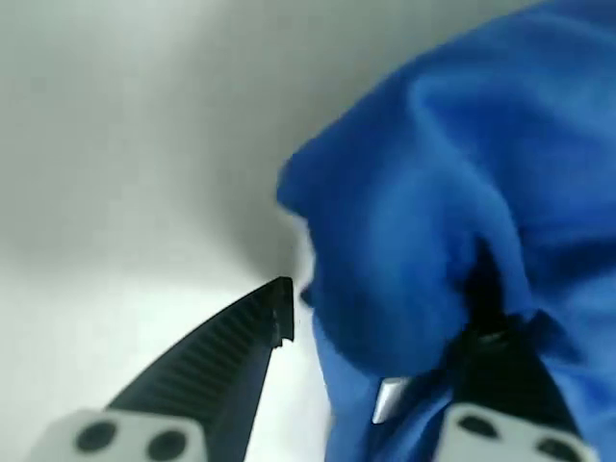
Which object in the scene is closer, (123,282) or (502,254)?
(502,254)

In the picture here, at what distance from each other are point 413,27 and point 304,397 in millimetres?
119

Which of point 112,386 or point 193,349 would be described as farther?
point 112,386

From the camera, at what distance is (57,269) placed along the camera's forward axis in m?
0.129

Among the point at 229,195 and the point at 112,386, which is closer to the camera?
the point at 229,195

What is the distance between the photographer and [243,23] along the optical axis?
0.103m

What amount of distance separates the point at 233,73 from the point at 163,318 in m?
0.077

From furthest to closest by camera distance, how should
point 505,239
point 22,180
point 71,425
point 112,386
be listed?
point 112,386 > point 22,180 > point 505,239 > point 71,425

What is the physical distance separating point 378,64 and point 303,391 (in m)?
0.106

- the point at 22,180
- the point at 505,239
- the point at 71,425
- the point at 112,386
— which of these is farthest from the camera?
the point at 112,386

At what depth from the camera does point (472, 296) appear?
0.343 ft

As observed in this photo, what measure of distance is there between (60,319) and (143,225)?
0.142 feet

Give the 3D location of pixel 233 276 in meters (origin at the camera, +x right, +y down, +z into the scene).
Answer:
(-0.025, 0.014, 0.131)

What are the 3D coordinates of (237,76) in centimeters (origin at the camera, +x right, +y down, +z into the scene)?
(-2.0, -3.9, 10.9)

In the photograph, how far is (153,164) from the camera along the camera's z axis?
0.117m

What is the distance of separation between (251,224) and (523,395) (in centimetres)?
7.9

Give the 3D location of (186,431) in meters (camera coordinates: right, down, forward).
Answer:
(-0.022, 0.034, 0.074)

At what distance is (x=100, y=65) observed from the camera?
10.6 cm

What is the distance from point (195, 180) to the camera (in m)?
0.119

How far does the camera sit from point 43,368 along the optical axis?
143mm

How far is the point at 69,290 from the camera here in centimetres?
13.2

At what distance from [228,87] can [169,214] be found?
0.039m

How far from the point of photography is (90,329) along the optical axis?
0.451 ft
